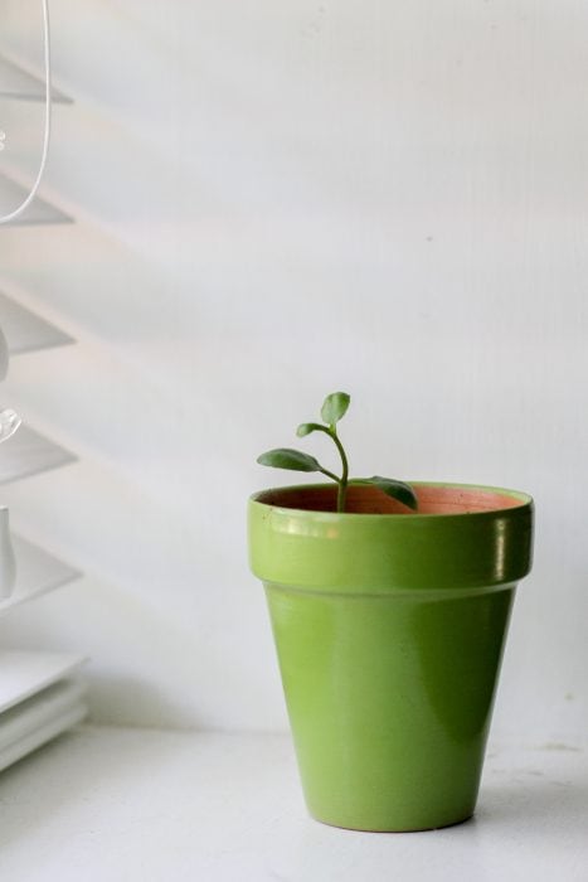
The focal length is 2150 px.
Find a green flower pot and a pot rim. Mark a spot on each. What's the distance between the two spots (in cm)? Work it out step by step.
Green flower pot: at (389, 640), depth ~ 73.8 cm
Pot rim: at (413, 515), depth ~ 72.4 cm
Offset across the image ~ 4.4 cm
Depth offset = 73.8 - 72.4 = 1.4 cm
Straight-line distance = sqrt(offset across the image**2 + depth offset**2) = sqrt(4.4**2 + 1.4**2) = 4.6 cm
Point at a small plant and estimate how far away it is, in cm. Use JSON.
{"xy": [312, 464], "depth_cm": 75.6}
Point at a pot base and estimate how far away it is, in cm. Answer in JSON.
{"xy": [393, 827], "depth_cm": 75.3}
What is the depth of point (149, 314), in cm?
86.6
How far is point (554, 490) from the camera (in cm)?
83.1
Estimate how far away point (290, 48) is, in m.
0.839
